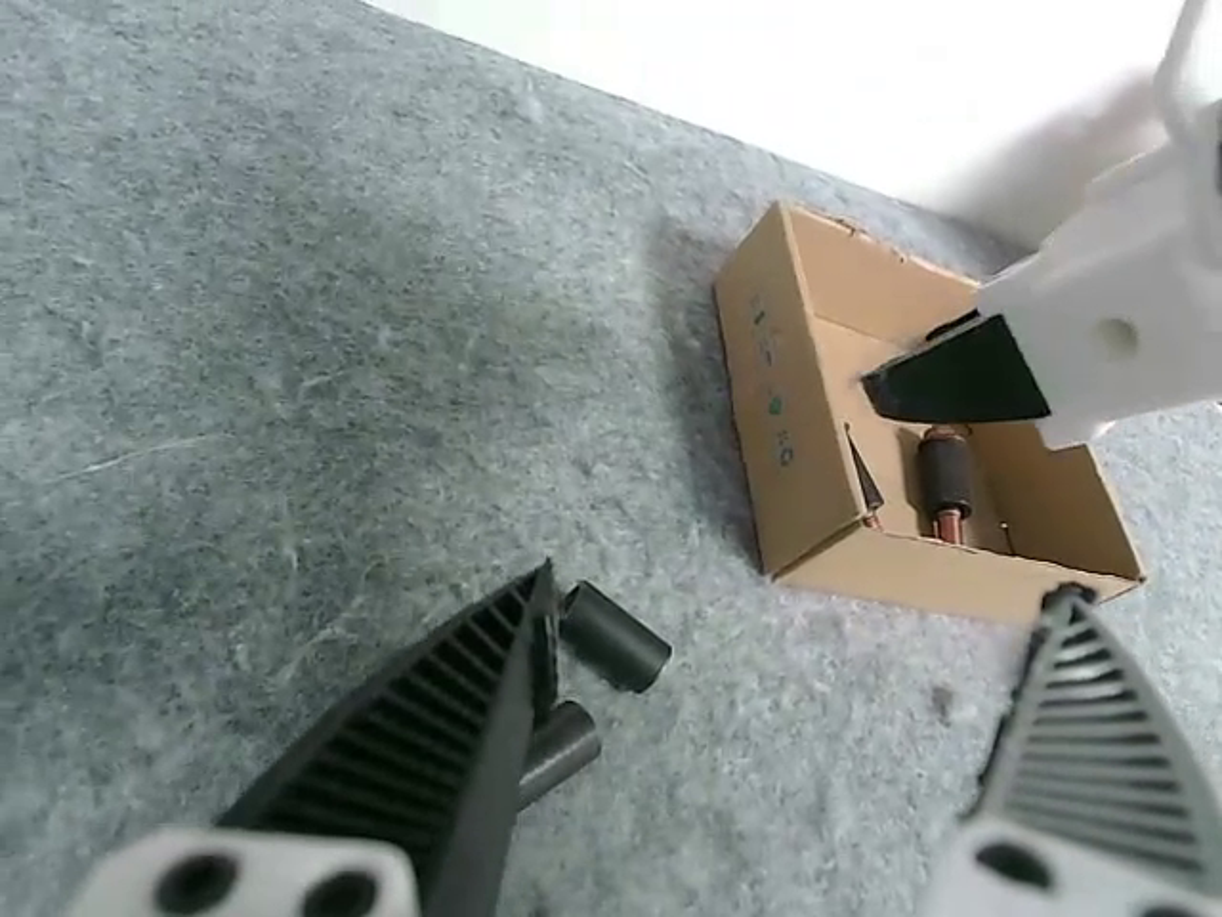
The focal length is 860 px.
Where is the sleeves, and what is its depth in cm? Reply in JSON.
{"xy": [615, 637], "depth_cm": 25.3}
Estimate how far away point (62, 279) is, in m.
0.244
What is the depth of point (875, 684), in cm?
31.3
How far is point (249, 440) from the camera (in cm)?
24.6
